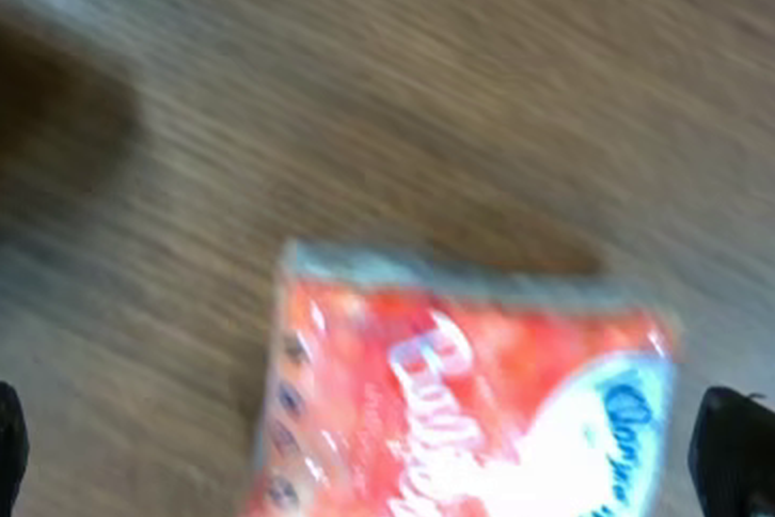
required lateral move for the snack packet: right
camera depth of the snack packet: 11.2 cm
